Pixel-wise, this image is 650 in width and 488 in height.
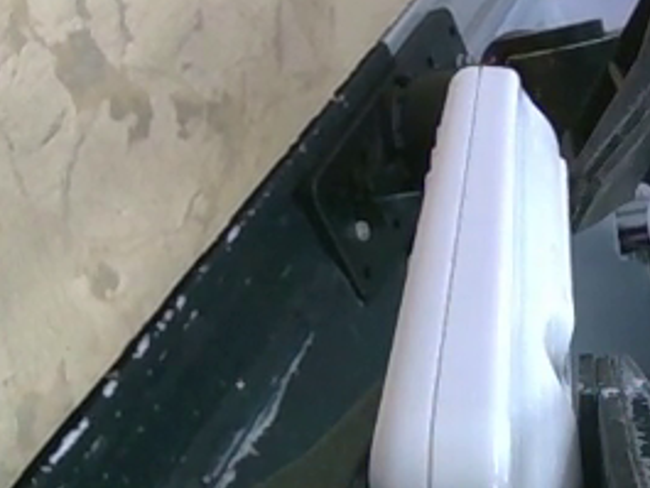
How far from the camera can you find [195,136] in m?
0.441

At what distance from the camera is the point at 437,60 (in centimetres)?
60.5

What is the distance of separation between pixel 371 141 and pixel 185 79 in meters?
0.124

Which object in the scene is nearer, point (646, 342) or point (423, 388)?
point (423, 388)

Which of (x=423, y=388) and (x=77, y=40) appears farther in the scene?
(x=77, y=40)

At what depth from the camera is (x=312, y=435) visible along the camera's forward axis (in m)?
0.469

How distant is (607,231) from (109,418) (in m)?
0.543

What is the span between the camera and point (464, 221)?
14.2 cm

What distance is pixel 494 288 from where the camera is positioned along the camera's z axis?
12.4 centimetres

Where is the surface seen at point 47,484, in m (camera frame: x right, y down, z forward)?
(-0.083, 0.074, 0.359)

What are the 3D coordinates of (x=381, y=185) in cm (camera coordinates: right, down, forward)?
(3.0, -2.9, 53.3)

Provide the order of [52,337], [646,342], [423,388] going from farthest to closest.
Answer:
[646,342], [52,337], [423,388]

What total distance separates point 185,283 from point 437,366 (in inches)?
12.67

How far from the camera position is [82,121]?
0.392 meters

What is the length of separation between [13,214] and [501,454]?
28.9 cm

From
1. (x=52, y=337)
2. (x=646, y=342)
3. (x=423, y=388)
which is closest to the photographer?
(x=423, y=388)

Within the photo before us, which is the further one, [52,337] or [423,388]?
[52,337]

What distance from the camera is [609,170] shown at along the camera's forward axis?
206 millimetres

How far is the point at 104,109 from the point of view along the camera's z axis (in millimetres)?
402

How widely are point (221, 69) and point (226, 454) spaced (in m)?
0.157

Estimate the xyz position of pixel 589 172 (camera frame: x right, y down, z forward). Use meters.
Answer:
(0.052, -0.014, 0.204)

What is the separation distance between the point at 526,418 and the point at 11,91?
0.295 m

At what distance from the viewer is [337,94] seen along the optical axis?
1.747 ft
